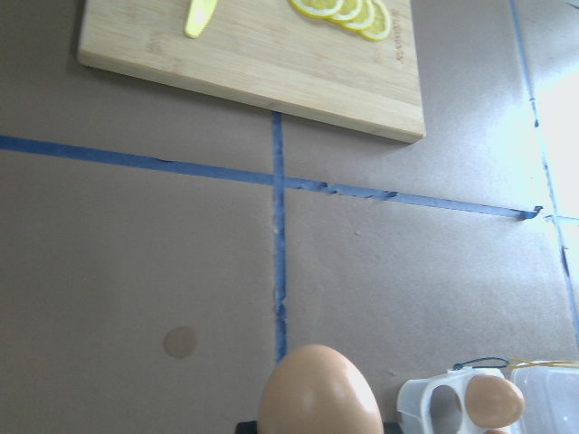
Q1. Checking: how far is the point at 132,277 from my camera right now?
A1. About 11.5 inches.

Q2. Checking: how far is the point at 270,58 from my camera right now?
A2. About 14.9 inches.

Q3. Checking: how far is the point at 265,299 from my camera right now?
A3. About 13.1 inches.

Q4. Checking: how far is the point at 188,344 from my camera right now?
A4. About 11.7 inches.

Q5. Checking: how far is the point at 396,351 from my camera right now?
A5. About 14.9 inches.

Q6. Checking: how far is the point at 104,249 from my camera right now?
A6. About 11.4 inches.

